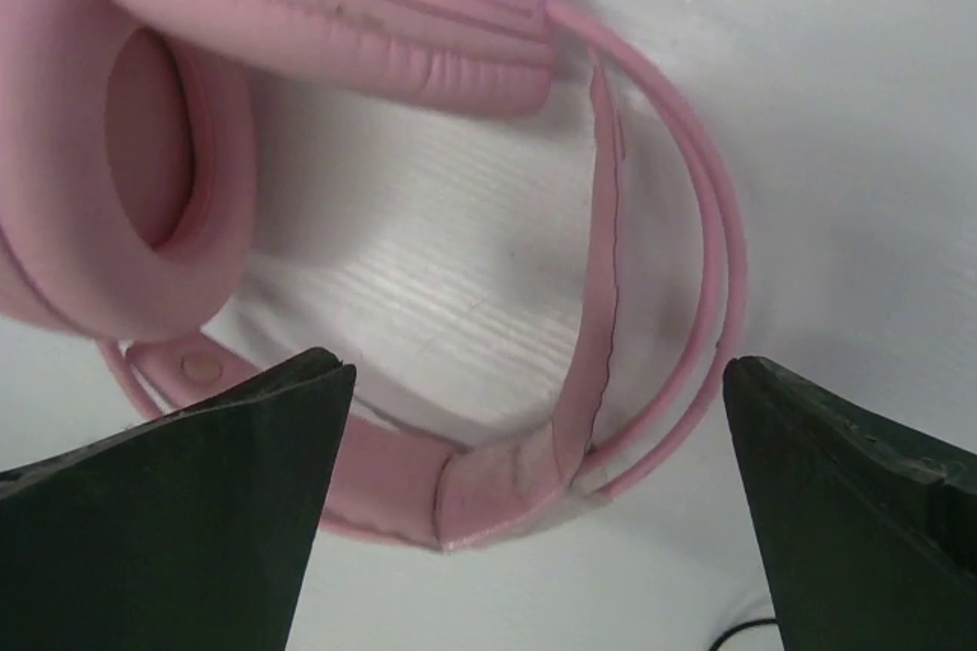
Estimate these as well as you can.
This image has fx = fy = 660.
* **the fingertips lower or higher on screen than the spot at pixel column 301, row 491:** higher
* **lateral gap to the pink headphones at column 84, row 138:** 9.5 cm to the left
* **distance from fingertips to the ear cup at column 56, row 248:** 10.5 cm
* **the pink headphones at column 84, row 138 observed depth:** 13.7 cm
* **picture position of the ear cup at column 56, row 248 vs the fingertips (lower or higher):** higher
